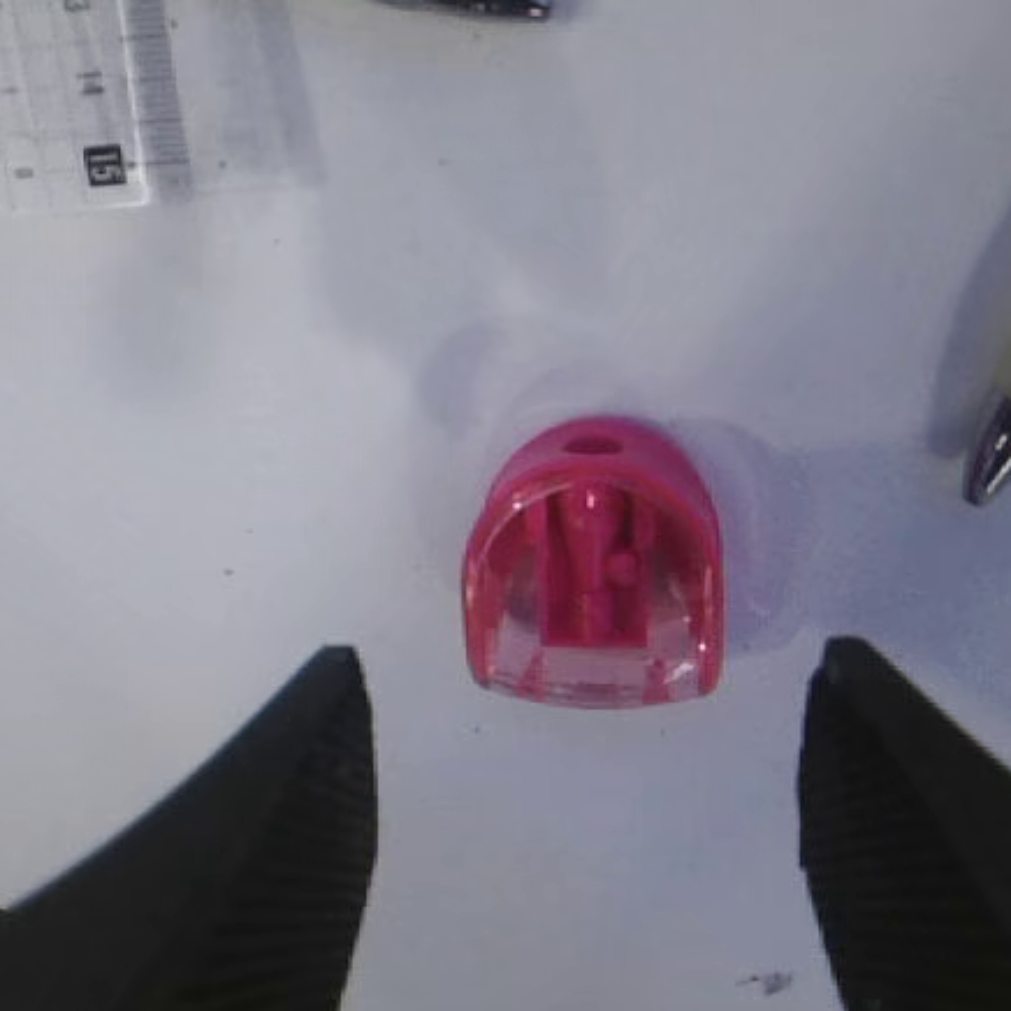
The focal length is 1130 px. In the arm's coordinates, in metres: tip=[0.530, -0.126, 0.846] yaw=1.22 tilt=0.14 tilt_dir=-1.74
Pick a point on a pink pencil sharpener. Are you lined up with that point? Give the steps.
Pink pencil sharpener: pixel (592, 562)
Where the gripper would land: (610, 516)
Offset right in the picture ≈ -0.003 m
Offset up in the picture ≈ -0.007 m
Picture right, in the arm's axes = (cos(yaw), sin(yaw)) = (cos(1.22), sin(1.22)) = (0.344, 0.939)
Picture up, in the arm's axes = (-sin(yaw), cos(yaw)) = (-0.939, 0.344)
Move = offset right × picture right + offset up × picture up = -0.003 × (0.344, 0.939) + (-0.007) × (-0.939, 0.344) = (0.006, -0.005) m
Target = tip + move = (0.530, -0.126) + (0.006, -0.005) = (0.536, -0.131) m
Length of the move = √(0.006² + (-0.005)²) = 0.008 m
Lined up (within 0.02 m)? 0.008 < 0.02, so yes
